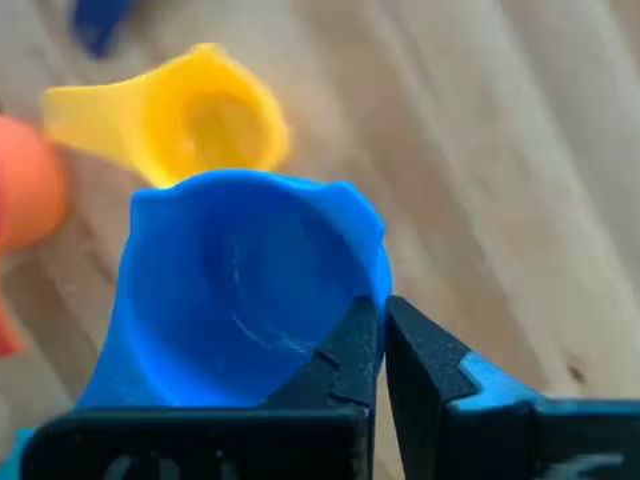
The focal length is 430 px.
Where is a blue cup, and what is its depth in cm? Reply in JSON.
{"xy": [254, 255], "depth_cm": 13.6}
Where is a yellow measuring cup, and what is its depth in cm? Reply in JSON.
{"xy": [186, 120], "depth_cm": 24.0}
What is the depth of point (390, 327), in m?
0.09
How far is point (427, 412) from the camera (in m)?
0.07
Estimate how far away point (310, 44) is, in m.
0.23
